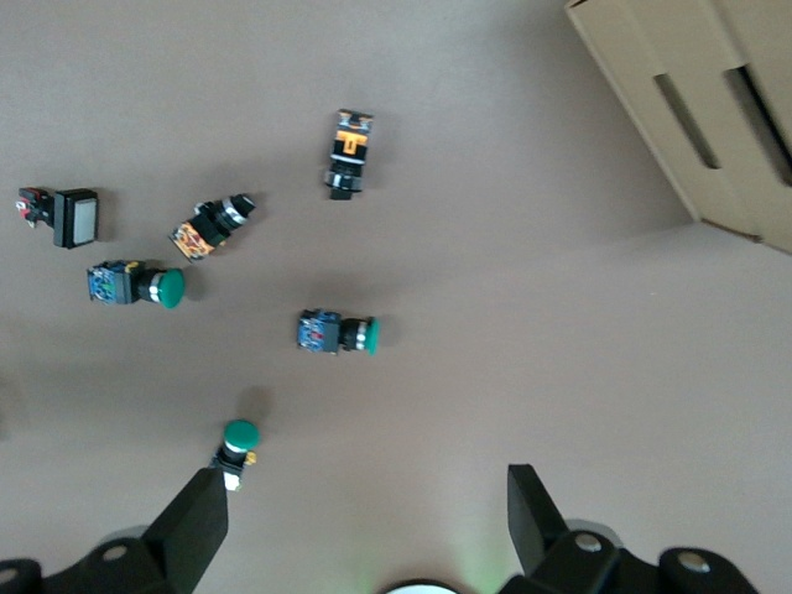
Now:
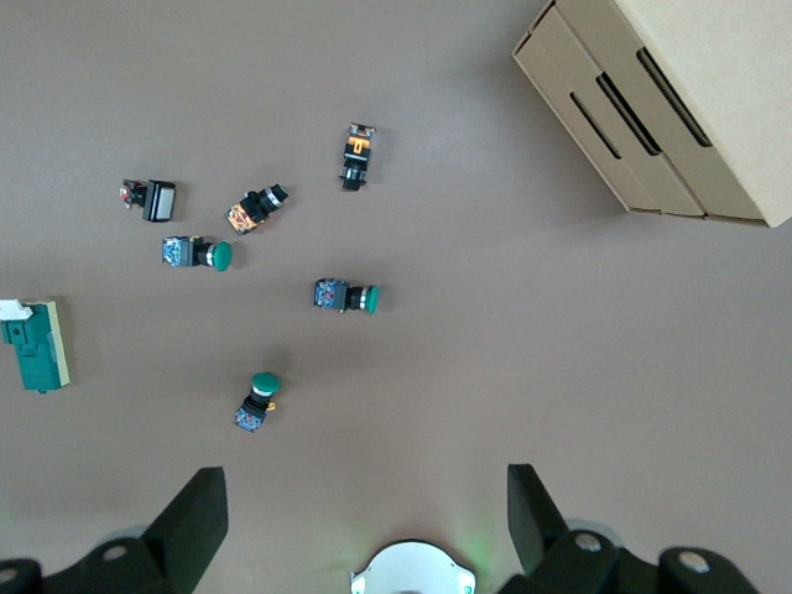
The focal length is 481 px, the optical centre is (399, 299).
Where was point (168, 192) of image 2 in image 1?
[87, 206]
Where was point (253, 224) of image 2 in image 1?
[209, 248]
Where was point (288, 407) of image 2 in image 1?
[271, 457]
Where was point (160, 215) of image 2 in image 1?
[79, 239]
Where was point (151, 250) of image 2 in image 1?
[73, 281]
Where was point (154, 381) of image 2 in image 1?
[99, 434]
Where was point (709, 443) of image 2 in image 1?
[754, 474]
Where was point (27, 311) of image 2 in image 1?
out of view
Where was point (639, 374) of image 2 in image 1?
[685, 406]
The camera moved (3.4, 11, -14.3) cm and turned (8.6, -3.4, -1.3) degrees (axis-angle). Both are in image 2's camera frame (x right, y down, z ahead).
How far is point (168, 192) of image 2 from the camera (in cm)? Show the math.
Same point in image 1: (87, 206)
Lens distortion: small
Corrected for the turn = (87, 206) rotated by (-8.6, 3.4, 1.3) degrees = (132, 275)
Disparity in y = 275 − 192 = 83 px
Pixels from centre = 275 − 299 = -24 px
Depth = (focal length × move down − pixels from centre × move ahead) / disparity = (481 × 11 − (-24) × (-14.3)) / 83 = (5291 − 343.2) / 83 = 4947.8 / 83 = 59.6 cm
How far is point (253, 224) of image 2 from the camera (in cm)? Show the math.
Same point in image 1: (209, 248)
Lens distortion: small
Corrected for the turn = (209, 248) rotated by (-8.6, 3.4, 1.3) degrees = (243, 317)
Disparity in y = 317 − 224 = 93 px
Pixels from centre = 317 − 299 = 18 px
Depth = (focal length × move down − pixels from centre × move ahead) / disparity = (481 × 11 − 18 × (-14.3)) / 93 = (5291 − (-257.4)) / 93 = 5548.4 / 93 = 59.7 cm
